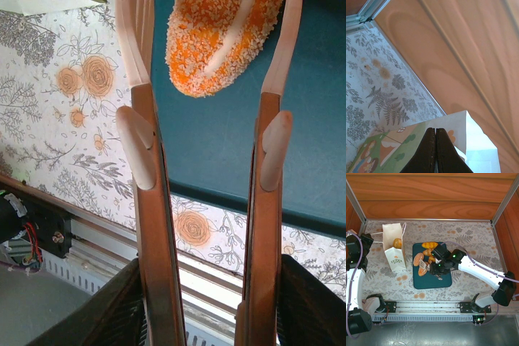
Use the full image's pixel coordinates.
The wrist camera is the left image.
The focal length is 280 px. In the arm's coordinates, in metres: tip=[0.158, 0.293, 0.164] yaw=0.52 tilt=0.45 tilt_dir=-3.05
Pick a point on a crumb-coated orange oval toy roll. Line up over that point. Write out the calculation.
Crumb-coated orange oval toy roll: at (219, 39)
Spot straight below the gripper: (211, 269)
Gap right in the image ≈ -0.034 m (measured parallel to the ground, though from here the point appears right of the landing spot)
Gap up in the image ≈ 0.089 m
Image right, in the arm's axes = (cos(yaw), sin(yaw)) = (cos(0.52), sin(0.52)) = (0.868, 0.497)
Image up, in the arm's axes = (-sin(yaw), cos(yaw)) = (-0.497, 0.868)
Move = gap right × image right + gap up × image up = -0.034 × (0.868, 0.497) + 0.089 × (-0.497, 0.868) = (-0.074, 0.060) m
New position = tip + move = (0.158, 0.293) + (-0.074, 0.060) = (0.084, 0.353) m
Distance to move = √((-0.074)² + 0.060²) = 0.095 m
Already lined up (within 0.02 m)? 0.095 ≥ 0.02, so no
